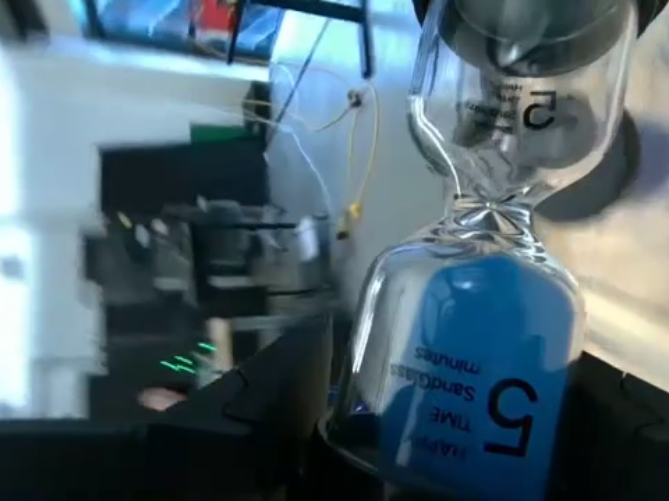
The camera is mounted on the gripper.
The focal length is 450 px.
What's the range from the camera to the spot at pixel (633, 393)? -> 6.3 cm
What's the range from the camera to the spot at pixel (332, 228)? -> 324.0 cm
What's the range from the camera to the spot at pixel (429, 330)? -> 6.5 cm
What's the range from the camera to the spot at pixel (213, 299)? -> 322.2 cm
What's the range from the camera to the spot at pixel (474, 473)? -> 6.2 cm
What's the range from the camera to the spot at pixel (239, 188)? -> 450.7 cm
